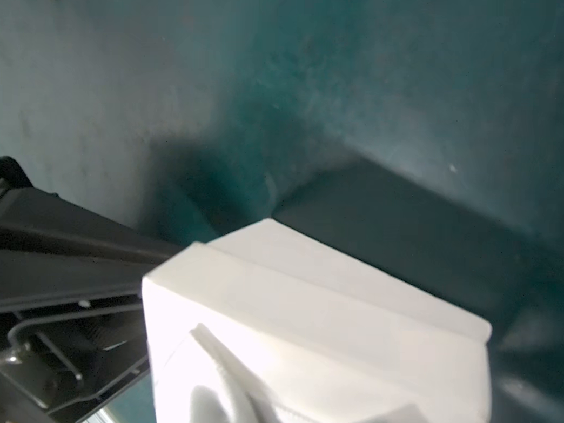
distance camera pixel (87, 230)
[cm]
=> about 11.7 centimetres
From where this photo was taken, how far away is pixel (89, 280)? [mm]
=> about 106 millimetres
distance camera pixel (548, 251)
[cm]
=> about 7.5 centimetres
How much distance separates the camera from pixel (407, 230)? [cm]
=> about 9.4 centimetres
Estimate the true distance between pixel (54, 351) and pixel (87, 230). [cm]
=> about 3.7 centimetres
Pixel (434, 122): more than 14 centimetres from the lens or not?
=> no
